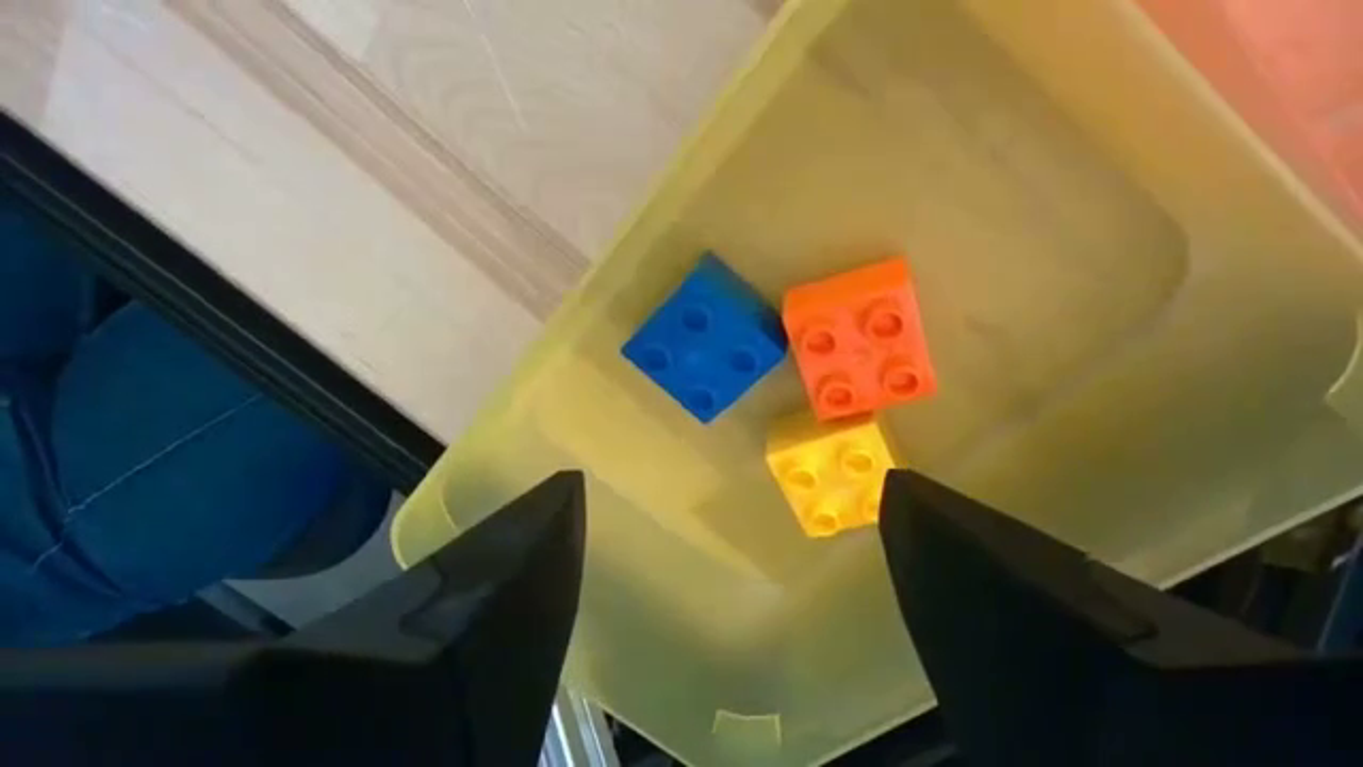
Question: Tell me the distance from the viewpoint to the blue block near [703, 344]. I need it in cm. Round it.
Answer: 17 cm

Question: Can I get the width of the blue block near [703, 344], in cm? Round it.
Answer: 3 cm

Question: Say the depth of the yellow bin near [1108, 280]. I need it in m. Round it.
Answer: 0.17 m

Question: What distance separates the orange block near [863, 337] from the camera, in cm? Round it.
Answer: 17 cm

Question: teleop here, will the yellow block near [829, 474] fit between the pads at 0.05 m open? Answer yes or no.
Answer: yes

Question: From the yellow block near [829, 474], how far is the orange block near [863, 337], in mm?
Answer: 42 mm

